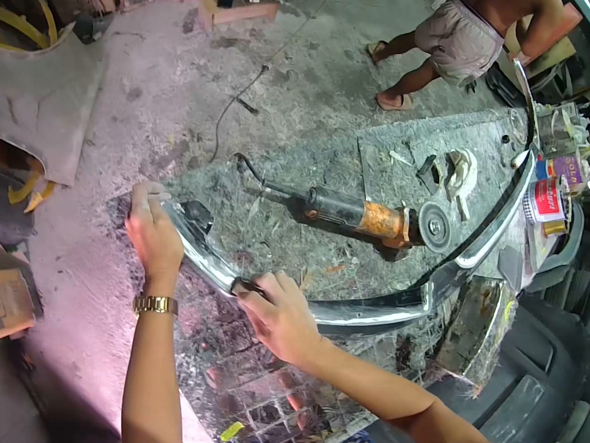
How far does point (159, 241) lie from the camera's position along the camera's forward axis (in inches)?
11.48

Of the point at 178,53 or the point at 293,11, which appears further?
the point at 293,11

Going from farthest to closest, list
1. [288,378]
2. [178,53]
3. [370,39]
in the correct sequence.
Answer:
1. [370,39]
2. [178,53]
3. [288,378]

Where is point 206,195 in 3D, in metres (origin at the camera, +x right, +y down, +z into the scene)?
(-0.137, -0.041, 0.407)

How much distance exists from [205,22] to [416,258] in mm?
1646

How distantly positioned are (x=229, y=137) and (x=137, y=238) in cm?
107.5

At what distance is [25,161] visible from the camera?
966mm

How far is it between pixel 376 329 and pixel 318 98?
1353 mm

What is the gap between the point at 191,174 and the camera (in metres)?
0.406

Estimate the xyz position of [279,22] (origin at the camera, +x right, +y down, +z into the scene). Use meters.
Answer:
(-0.048, -1.312, 1.454)

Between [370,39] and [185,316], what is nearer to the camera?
[185,316]

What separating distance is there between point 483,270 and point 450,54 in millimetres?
946

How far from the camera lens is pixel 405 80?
133.9 cm

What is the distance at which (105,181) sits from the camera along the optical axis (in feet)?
3.553

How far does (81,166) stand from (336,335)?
1.368 metres

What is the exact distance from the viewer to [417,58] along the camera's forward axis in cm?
183.1

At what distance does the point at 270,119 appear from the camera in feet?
4.397

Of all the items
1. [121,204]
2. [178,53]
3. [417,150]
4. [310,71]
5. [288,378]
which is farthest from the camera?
[310,71]

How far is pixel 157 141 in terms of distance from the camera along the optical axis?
1.174 meters

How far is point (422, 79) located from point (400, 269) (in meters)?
1.211

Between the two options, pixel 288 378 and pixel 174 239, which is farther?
pixel 288 378

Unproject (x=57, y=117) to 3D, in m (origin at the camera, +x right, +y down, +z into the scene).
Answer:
(-1.035, -0.489, 0.808)

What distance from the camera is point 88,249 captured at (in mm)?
1030
